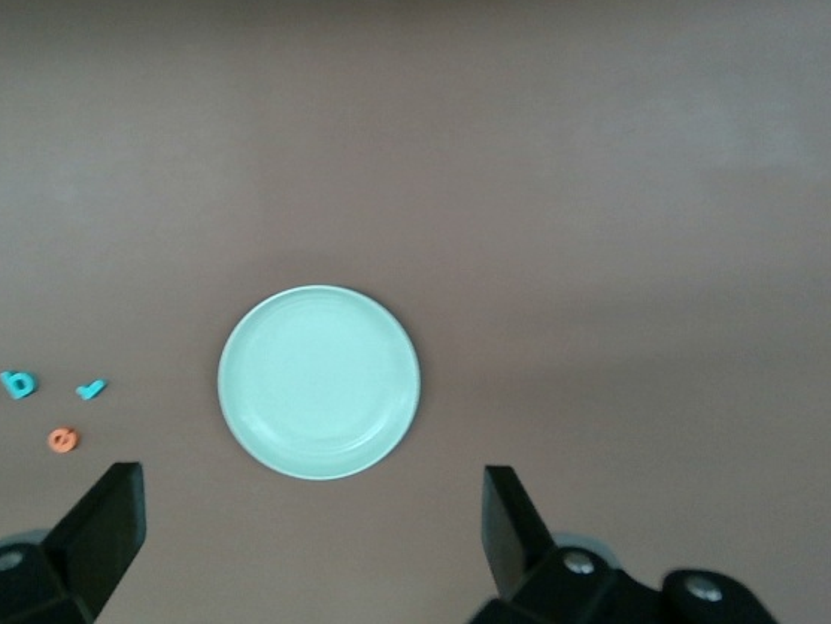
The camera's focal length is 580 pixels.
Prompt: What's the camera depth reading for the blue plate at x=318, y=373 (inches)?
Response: ~23.5 inches

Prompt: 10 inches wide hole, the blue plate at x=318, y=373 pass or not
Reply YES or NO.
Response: YES

